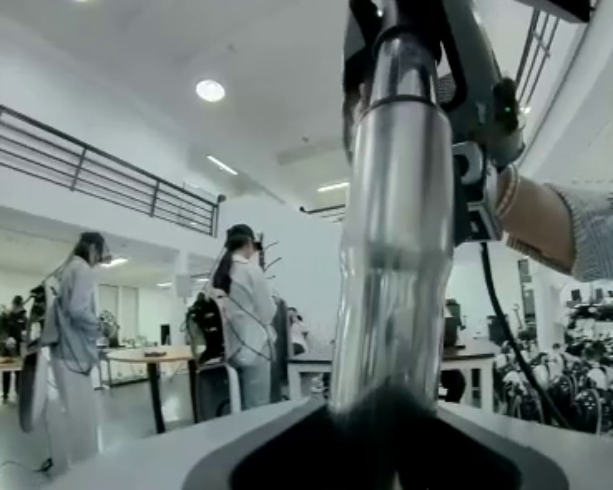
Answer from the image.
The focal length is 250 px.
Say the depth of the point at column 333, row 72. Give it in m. 4.79 m.
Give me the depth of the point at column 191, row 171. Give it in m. 6.65 m.
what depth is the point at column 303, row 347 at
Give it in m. 3.94 m.
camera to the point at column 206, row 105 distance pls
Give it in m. 5.36 m.
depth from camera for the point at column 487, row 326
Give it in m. 5.03 m.
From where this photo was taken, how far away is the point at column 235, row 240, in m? 1.67 m.
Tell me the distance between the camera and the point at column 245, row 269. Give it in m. 1.55 m.
